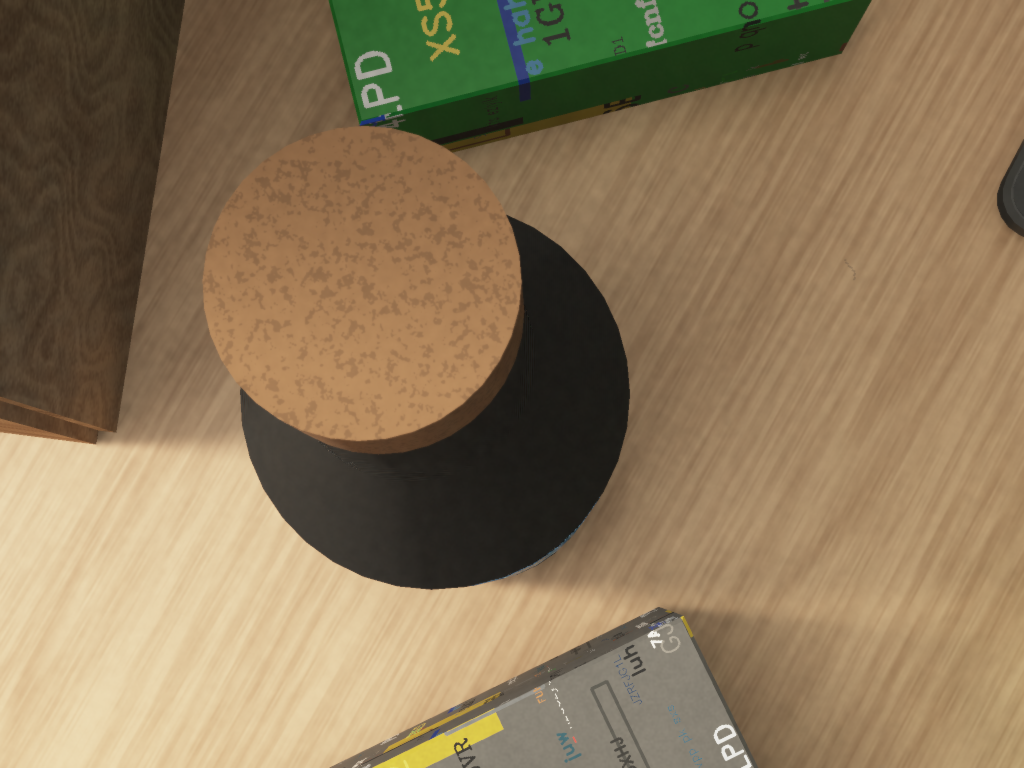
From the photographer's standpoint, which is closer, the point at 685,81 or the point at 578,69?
the point at 578,69

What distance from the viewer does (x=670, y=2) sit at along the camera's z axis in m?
0.344

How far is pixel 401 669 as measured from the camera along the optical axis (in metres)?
0.369

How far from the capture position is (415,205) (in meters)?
0.146

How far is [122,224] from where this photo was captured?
361mm

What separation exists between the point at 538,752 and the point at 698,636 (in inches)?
3.24

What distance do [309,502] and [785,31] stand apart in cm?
19.0

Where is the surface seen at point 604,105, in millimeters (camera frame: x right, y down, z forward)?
(22, -68, 376)

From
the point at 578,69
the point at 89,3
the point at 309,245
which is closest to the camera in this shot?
the point at 309,245

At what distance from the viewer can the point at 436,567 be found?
225mm

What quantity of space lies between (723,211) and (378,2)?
0.324 feet

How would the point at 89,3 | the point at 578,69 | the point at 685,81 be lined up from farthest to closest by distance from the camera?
the point at 685,81 → the point at 578,69 → the point at 89,3

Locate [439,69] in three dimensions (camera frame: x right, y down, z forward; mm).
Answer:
(-16, -70, 343)

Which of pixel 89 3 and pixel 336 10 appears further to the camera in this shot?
pixel 336 10

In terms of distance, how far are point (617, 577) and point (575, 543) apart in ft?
0.042

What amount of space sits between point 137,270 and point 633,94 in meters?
0.128

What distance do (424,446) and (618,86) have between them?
8.65 inches

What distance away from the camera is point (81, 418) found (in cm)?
34.9

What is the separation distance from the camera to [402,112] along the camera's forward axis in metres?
0.343

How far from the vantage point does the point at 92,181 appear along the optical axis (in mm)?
336

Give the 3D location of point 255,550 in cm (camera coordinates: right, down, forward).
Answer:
(-6.2, 4.0, 37.3)

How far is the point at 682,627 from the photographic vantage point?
0.299m
